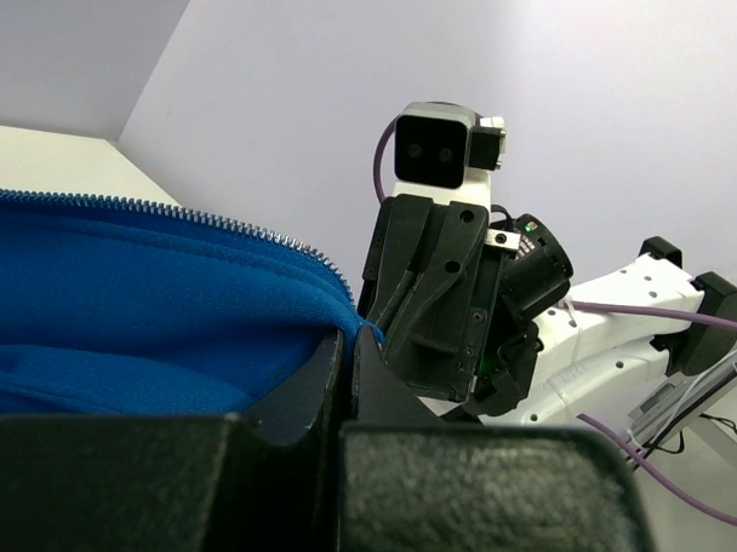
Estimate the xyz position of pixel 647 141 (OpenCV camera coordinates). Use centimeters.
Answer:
(38.7, -18.7, 65.0)

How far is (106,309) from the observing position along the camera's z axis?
0.142 m

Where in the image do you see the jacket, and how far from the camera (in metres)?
[143,311], 0.140 metres

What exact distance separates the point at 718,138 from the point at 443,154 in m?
0.571

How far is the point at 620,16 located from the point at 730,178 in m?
0.265

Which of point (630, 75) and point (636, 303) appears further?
point (630, 75)

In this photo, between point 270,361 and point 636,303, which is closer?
point 270,361

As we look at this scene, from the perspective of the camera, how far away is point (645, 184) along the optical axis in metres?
0.661

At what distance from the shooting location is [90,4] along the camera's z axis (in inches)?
24.96

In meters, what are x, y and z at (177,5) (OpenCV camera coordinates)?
(-0.303, -0.431, 0.750)

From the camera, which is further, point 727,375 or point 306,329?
point 727,375

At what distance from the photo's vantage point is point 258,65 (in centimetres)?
76.2

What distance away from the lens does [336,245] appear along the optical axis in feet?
2.571

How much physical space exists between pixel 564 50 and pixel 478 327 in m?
0.575

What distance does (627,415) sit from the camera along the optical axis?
753mm

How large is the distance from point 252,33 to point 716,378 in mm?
869

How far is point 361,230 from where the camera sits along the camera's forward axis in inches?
30.30

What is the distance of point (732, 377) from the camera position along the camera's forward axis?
2.127ft
